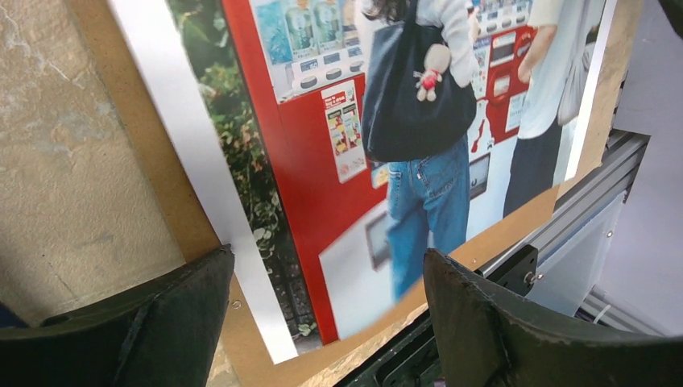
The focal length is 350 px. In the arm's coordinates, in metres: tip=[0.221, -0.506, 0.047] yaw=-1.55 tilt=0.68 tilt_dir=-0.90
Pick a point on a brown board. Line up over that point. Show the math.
Brown board: pixel (319, 367)
Going straight down, the gripper lands at: (300, 226)
Error right in the image: about 0.011 m
Error up in the image: about -0.115 m
Image right, in the arm's axes = (cos(yaw), sin(yaw)) = (cos(-1.55), sin(-1.55)) = (0.021, -1.000)
Image up, in the arm's axes = (-sin(yaw), cos(yaw)) = (1.000, 0.021)
Move = error right * image right + error up * image up = 0.011 * (0.021, -1.000) + (-0.115) * (1.000, 0.021) = (-0.115, -0.013) m
New position = tip + move = (0.221, -0.506) + (-0.115, -0.013) = (0.106, -0.519) m
Distance to move = sqrt((-0.115)^2 + (-0.013)^2) = 0.116 m
Lined up to begin with (within 0.02 m)? 0.116 >= 0.02, so no
